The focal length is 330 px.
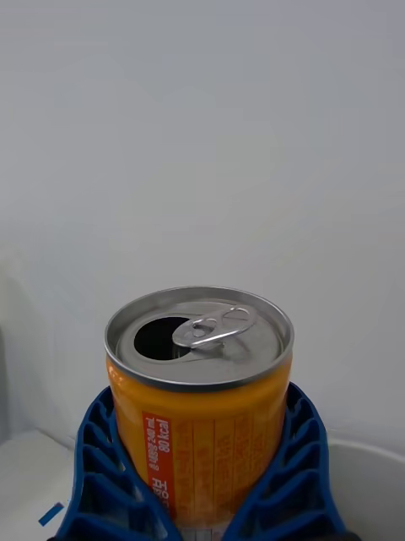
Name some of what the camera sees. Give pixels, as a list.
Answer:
- orange can (200, 397)

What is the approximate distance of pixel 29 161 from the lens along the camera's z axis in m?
0.475

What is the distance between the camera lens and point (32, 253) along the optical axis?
54.3 centimetres

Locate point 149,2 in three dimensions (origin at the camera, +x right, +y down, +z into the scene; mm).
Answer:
(-49, -257, 314)

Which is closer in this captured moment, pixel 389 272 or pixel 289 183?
pixel 389 272

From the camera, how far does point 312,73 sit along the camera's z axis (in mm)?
259

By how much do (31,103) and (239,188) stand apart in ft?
1.072

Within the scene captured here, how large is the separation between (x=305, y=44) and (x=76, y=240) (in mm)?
357

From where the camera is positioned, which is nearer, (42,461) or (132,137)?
(132,137)

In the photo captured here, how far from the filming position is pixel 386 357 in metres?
0.262

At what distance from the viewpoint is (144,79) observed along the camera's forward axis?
0.336 m

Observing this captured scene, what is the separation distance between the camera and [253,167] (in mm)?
303

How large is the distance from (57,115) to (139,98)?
14.1 centimetres

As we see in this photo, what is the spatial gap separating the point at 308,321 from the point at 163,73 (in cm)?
27.6

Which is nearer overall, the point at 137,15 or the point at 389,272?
the point at 389,272

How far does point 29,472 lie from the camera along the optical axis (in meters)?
0.624

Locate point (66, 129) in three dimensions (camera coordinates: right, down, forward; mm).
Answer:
(-171, -179, 416)

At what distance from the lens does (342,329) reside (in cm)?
27.9
